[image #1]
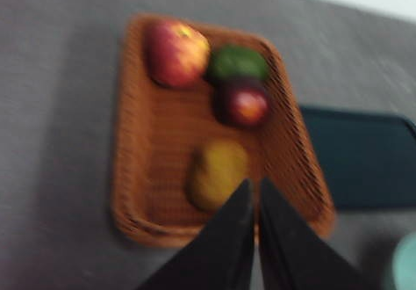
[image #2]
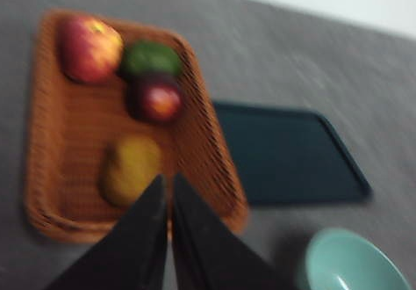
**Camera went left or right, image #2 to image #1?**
left

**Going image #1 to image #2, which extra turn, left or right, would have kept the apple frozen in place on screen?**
left

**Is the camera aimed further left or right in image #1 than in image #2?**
left

